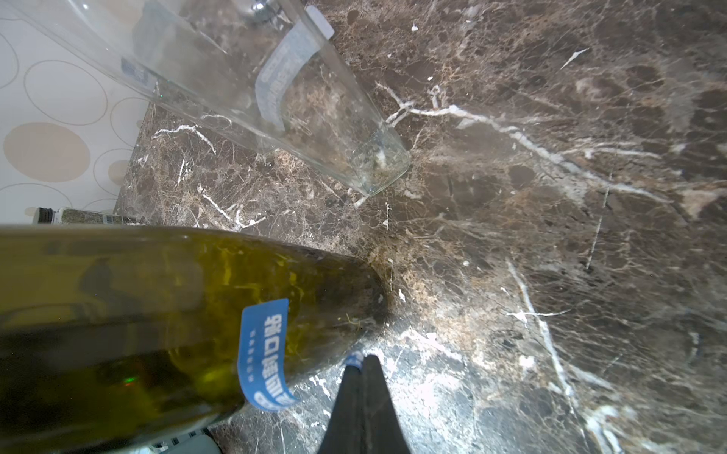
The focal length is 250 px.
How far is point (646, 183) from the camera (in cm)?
15.1
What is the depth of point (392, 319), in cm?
21.2
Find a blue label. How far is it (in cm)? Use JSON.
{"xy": [263, 330], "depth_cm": 9.8}
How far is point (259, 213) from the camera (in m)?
0.314
